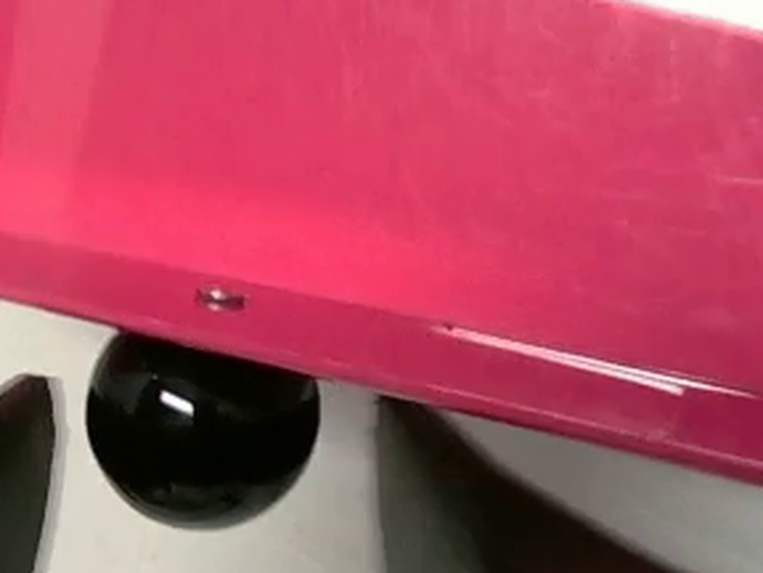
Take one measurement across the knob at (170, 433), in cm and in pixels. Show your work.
True size ≈ 3.3 cm
Edges: (85, 413), (304, 466)
Apparent size = sqrt((304 - 85)^2 + (466 - 413)^2) = 225 px
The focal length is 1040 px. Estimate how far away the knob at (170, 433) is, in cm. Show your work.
Depth = focal length * true size / apparent size = 1040 * 3.3 / 225 = 15.3 cm
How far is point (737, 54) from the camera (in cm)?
12.8
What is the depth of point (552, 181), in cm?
14.1
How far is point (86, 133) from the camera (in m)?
0.17
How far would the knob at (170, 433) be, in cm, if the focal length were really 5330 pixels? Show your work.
Depth = focal length * true size / apparent size = 5330 * 3.3 / 225 = 78.2 cm
